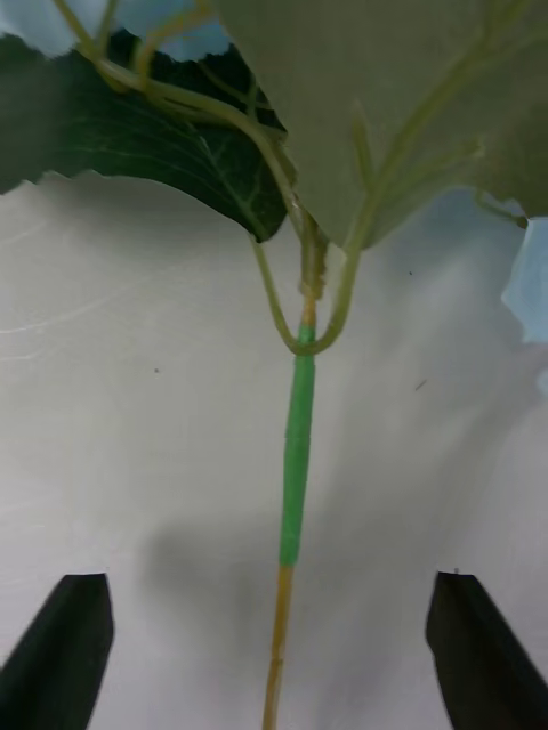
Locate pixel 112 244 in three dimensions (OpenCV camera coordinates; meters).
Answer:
(-0.041, -0.031, 0.116)

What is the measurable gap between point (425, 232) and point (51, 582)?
0.141m

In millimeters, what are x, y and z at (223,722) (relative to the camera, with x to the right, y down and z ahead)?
(-14, 105, 130)

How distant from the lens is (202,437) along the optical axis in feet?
0.399

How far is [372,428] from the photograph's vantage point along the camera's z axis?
0.408ft

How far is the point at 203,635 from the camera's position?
12.7cm

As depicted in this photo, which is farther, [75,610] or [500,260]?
[500,260]

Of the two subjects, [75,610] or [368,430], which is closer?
[75,610]

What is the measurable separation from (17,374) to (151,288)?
4.2 cm

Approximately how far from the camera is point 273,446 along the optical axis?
0.404 feet

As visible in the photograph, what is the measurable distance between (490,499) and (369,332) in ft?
0.198

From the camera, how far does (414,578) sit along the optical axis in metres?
0.129

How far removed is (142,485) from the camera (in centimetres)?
12.2

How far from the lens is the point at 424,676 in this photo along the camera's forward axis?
13.2 cm

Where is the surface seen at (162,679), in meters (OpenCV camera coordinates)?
(-0.031, 0.091, 0.127)

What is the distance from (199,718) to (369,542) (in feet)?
0.236

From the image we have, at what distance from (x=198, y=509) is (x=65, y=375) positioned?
5.1cm

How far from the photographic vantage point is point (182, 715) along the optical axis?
0.129 m

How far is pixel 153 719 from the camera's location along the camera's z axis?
0.128 meters

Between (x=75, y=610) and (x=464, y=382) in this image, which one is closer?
(x=75, y=610)

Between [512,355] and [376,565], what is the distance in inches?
2.80
